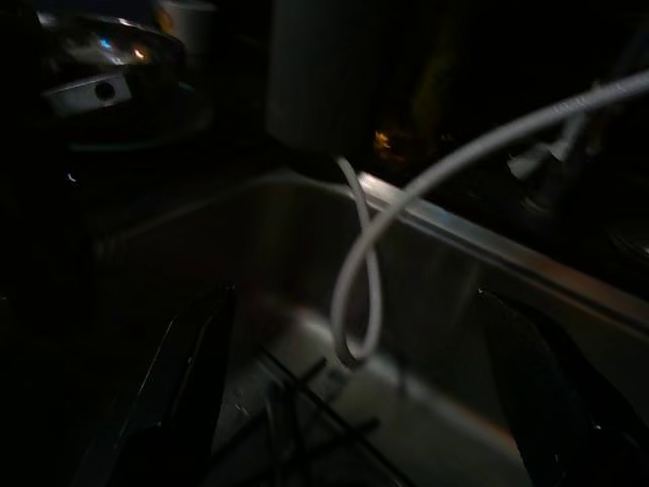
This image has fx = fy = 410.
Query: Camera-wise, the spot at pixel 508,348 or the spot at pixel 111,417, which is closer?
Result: the spot at pixel 111,417
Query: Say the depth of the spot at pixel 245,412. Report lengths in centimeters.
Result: 40.3 cm
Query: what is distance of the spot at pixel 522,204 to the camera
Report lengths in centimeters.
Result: 39.5 cm
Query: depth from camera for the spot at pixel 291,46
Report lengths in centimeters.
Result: 37.1 cm
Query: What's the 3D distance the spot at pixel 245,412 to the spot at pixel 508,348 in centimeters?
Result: 36.8 cm
